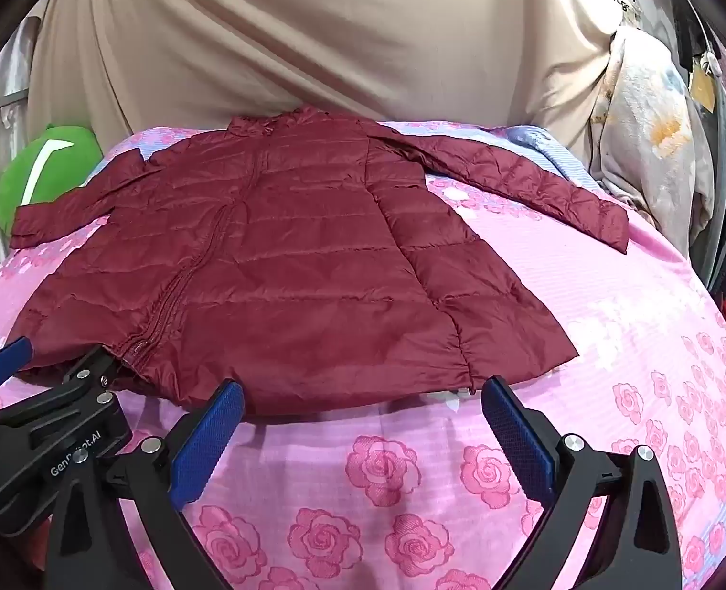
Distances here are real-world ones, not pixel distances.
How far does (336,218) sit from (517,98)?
693mm

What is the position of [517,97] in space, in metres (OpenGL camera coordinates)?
(0.424, 0.542, -0.606)

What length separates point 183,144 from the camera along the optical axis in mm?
529

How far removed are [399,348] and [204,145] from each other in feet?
2.021

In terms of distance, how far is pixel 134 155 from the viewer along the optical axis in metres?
0.441

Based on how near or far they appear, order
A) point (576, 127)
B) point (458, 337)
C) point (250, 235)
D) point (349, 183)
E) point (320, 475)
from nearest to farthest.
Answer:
point (320, 475) → point (458, 337) → point (250, 235) → point (349, 183) → point (576, 127)

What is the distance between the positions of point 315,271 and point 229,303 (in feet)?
0.264

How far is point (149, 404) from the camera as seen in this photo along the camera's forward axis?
16.5cm

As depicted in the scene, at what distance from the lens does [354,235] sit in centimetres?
31.7

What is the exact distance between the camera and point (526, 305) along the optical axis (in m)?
0.248

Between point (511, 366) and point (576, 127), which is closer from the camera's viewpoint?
point (511, 366)

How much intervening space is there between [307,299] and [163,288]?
134 millimetres

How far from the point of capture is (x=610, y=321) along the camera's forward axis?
246 millimetres

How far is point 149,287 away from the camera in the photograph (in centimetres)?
22.3

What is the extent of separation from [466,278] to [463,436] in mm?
156

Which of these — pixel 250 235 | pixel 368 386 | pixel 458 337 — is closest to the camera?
pixel 368 386

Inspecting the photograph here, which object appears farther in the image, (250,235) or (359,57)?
(359,57)

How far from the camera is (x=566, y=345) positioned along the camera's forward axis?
0.663ft

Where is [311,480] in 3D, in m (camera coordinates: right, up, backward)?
(-0.028, -0.102, -0.141)

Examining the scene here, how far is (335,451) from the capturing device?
15.6 cm

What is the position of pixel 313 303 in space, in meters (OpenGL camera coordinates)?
(-0.038, -0.006, -0.227)

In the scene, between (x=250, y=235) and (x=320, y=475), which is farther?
(x=250, y=235)

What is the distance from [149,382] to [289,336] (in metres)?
0.104
